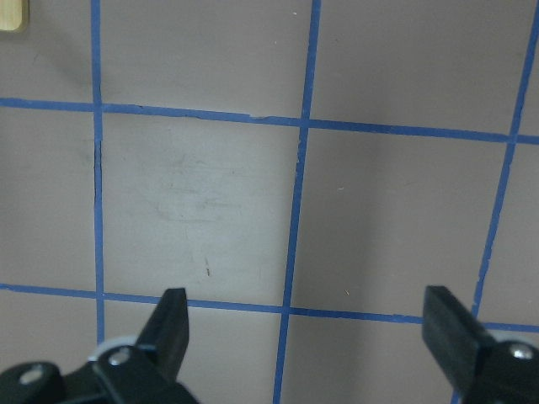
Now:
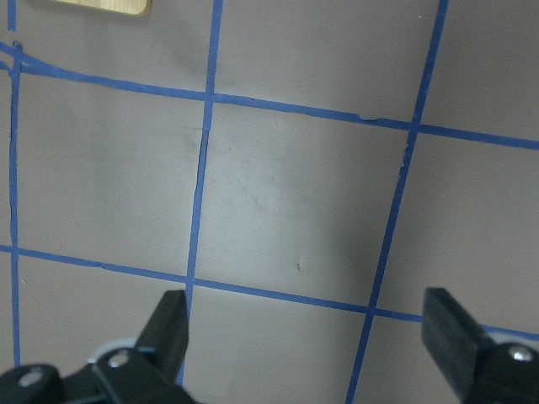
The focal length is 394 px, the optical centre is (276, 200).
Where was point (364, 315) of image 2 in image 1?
[279, 315]
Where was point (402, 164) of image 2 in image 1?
[298, 160]
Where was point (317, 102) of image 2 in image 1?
[206, 105]
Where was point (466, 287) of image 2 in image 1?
[376, 278]
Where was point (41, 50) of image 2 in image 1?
out of view
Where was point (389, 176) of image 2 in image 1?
[286, 173]
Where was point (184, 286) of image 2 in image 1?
[95, 301]
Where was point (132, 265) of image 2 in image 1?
[40, 285]
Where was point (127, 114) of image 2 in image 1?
[17, 130]
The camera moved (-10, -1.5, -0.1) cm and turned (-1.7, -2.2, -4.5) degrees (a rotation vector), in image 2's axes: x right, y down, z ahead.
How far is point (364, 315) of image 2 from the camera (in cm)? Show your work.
Match in image 1: (279, 315)
Lens distortion: small
Without the rotation = (279, 315) rotated by (1.7, 2.2, 4.5) degrees = (286, 303)
Shift in x = 286 - 364 = -78 px
Pixels from centre = 286 - 276 = 10 px
Depth = (focal length · move right - pixels from centre · move ahead) / shift = (394 · (-10) - 10 · (-0.1)) / (-78) = (-3940 - (-1)) / (-78) = -3939 / (-78) = 50.5 cm
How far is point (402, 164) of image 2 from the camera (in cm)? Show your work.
Match in image 1: (298, 160)
Lens distortion: small
Without the rotation = (298, 160) rotated by (1.7, 2.2, 4.5) degrees = (317, 150)
Shift in x = 317 - 402 = -85 px
Pixels from centre = 317 - 276 = 41 px
Depth = (focal length · move right - pixels from centre · move ahead) / shift = (394 · (-10) - 41 · (-0.1)) / (-85) = (-3940 - (-4.1)) / (-85) = -3935.9 / (-85) = 46.3 cm
